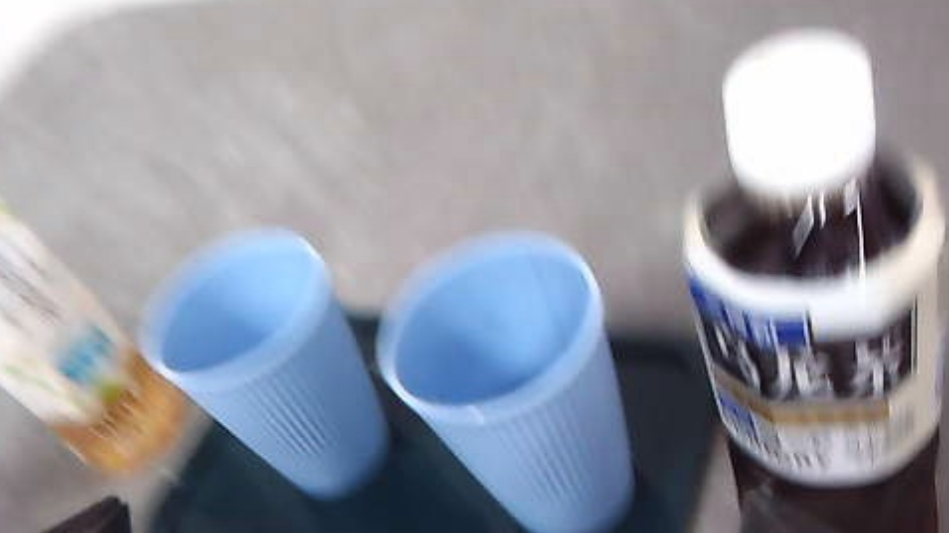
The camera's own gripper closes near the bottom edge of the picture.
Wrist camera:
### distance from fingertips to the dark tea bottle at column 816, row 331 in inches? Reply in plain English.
4.8 inches in a straight line.

